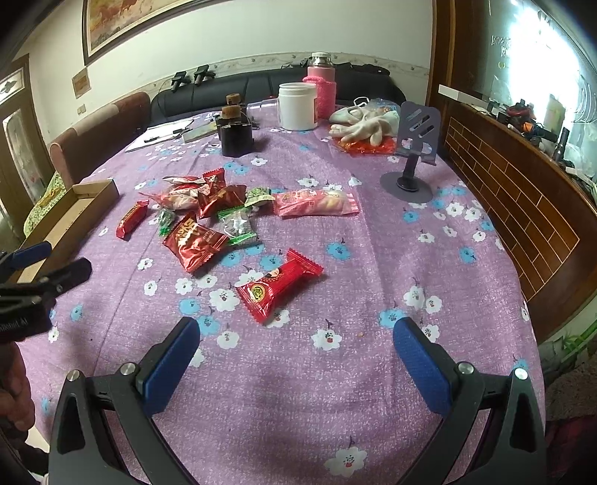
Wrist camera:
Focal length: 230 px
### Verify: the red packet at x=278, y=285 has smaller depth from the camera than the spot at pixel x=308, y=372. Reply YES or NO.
NO

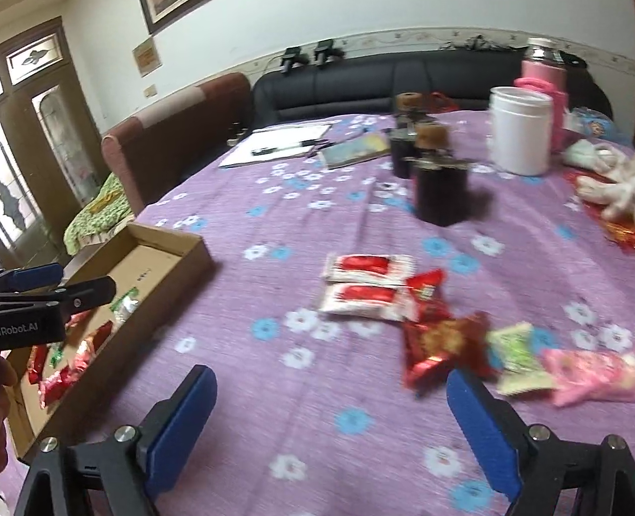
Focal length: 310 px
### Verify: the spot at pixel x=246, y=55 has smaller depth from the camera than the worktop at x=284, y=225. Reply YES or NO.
NO

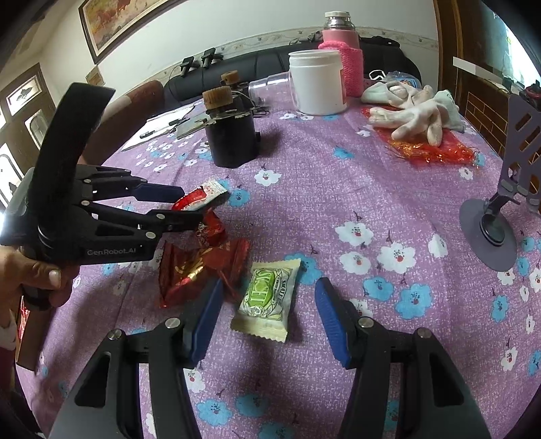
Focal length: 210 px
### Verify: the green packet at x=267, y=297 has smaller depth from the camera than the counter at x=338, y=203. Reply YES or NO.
YES

